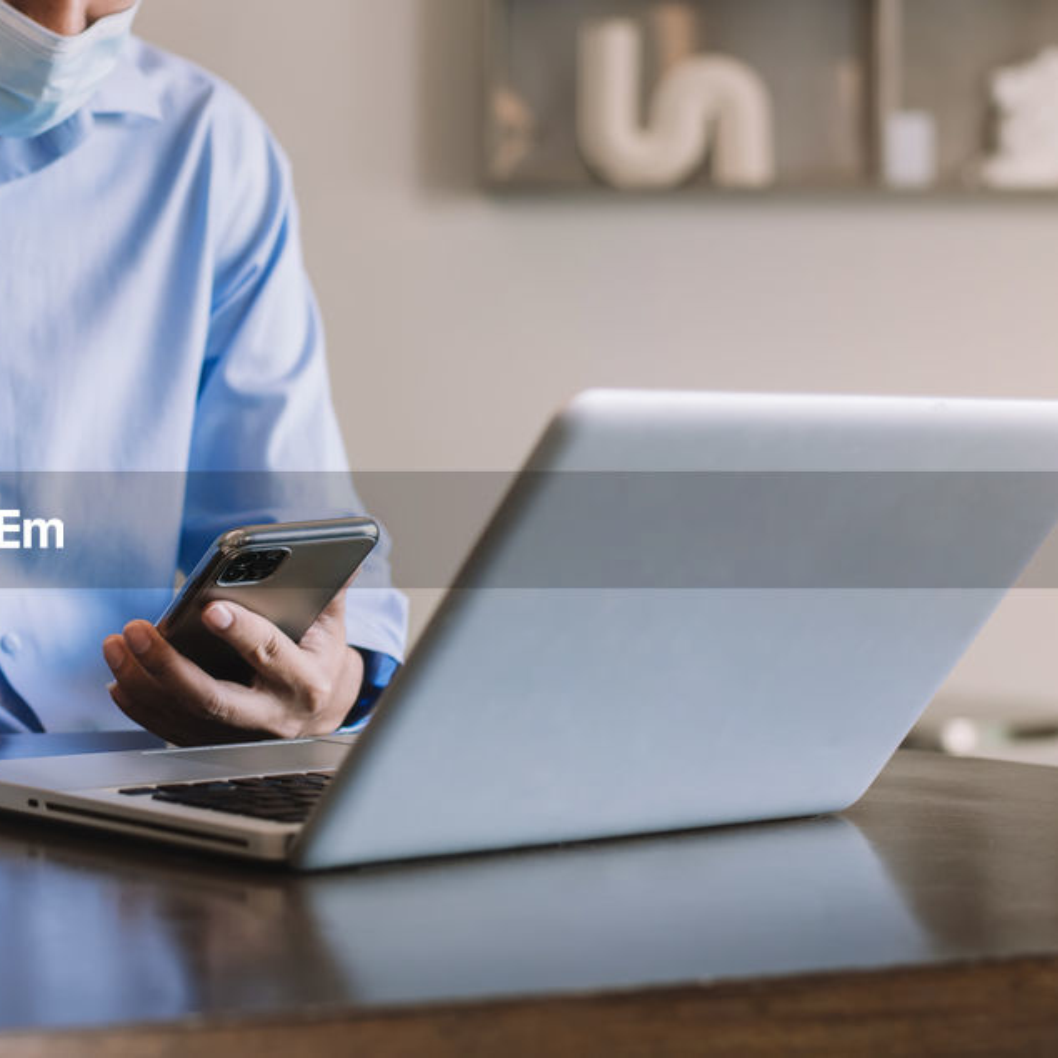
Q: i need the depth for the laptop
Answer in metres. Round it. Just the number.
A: 1.00
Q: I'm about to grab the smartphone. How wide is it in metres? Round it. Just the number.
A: 0.06
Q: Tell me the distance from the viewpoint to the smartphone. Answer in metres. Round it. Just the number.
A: 1.34
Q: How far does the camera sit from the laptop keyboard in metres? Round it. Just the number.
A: 1.10
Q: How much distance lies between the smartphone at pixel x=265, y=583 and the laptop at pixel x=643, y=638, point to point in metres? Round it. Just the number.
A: 0.37
